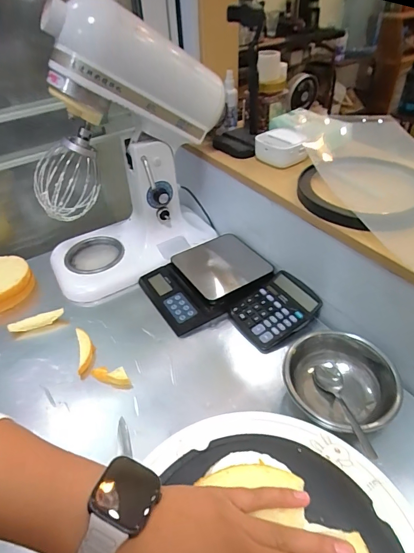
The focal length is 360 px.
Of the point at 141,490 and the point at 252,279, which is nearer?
the point at 141,490

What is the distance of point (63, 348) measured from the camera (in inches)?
26.22

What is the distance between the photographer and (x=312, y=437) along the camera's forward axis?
1.238 ft

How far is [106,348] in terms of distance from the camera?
2.185ft

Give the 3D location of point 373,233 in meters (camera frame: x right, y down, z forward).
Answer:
(0.253, -0.065, 0.551)

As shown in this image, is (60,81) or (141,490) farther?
(60,81)

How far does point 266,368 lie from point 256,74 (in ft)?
1.862

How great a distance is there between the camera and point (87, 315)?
73.8cm

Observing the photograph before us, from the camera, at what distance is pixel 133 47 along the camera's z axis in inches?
24.79

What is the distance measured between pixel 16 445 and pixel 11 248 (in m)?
0.757

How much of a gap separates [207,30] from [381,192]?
46.4 centimetres

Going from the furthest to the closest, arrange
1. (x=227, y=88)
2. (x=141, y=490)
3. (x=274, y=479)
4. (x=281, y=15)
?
(x=281, y=15), (x=227, y=88), (x=274, y=479), (x=141, y=490)

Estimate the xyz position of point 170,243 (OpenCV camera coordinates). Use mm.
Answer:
(-84, -76, 823)

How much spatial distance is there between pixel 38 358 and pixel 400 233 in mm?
645

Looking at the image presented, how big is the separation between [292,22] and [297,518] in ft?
7.352

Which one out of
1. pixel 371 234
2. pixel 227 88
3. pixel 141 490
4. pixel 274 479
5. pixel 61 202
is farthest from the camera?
pixel 227 88

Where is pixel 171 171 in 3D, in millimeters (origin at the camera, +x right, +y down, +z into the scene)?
(-74, -215, 740)

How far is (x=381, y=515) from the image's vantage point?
1.063ft

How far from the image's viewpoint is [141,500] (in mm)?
243

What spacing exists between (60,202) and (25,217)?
0.537m

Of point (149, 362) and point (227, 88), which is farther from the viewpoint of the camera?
point (227, 88)

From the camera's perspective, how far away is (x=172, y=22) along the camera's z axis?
2.145 feet

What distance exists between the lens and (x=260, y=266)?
0.739m
